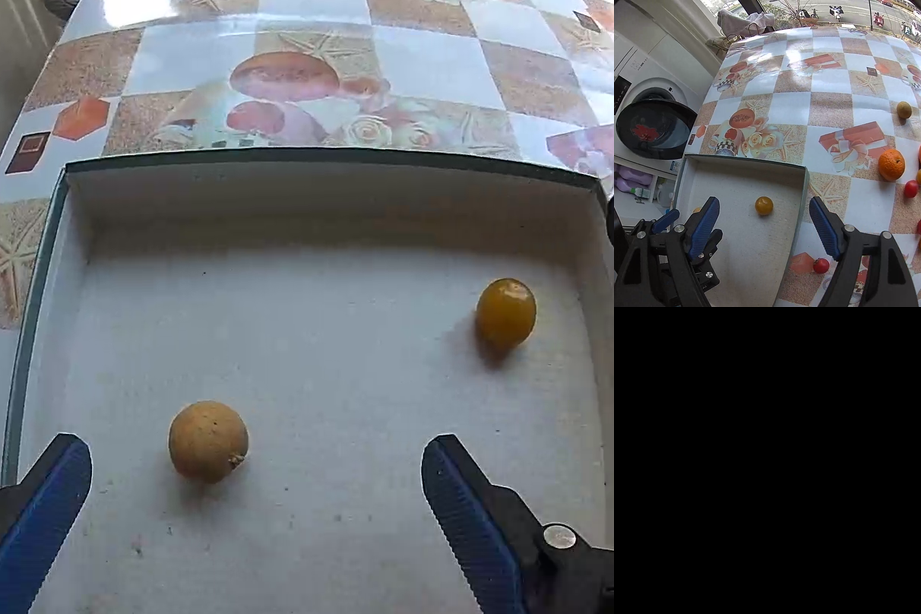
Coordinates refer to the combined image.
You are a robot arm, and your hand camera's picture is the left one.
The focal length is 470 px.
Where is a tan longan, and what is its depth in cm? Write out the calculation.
Pixel: (208, 442)
Endpoints: (208, 400), (208, 483)
Apparent size = 483 − 400 = 83 px
Actual size ≈ 2.4 cm
Distance from the camera = focal length × actual size ÷ apparent size = 470 × 2.4 ÷ 83 = 13.6 cm
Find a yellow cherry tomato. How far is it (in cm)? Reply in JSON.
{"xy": [504, 315], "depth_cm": 14.3}
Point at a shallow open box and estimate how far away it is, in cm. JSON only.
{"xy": [328, 187], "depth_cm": 16.6}
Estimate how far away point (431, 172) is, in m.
0.15
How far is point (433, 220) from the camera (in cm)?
17.4
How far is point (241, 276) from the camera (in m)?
0.17
